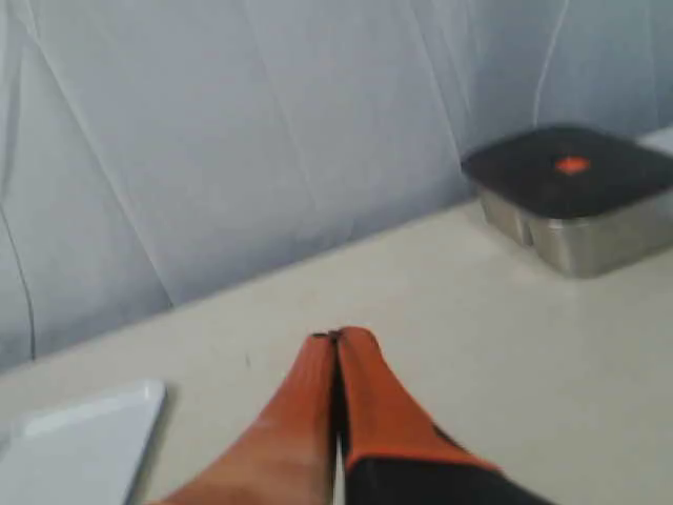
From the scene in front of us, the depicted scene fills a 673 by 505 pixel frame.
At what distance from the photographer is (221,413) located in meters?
0.482

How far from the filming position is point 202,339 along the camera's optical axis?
2.036ft

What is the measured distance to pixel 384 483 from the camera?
63mm

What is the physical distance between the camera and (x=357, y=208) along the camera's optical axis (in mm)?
754

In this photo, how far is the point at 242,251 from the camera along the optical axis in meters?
0.754

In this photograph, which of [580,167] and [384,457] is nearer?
[384,457]

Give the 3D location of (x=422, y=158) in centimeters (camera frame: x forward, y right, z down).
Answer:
(74.0, 12.4, -10.3)

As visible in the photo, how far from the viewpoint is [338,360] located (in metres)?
0.101

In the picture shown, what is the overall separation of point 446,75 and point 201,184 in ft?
1.189

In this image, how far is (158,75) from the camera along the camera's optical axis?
64.2 cm

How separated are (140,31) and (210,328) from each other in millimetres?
365

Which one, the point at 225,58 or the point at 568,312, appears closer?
the point at 568,312

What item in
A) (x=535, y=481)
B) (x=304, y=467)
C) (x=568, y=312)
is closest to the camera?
(x=304, y=467)

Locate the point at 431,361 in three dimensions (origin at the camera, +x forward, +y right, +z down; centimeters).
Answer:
(45.5, 8.5, 11.5)

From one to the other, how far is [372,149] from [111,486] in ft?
1.627

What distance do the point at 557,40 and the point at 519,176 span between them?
0.259m

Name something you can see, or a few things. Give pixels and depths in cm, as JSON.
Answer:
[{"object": "dark lid", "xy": [573, 195], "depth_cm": 49.3}, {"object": "tray", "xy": [80, 452], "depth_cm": 49.6}]

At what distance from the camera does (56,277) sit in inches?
28.77
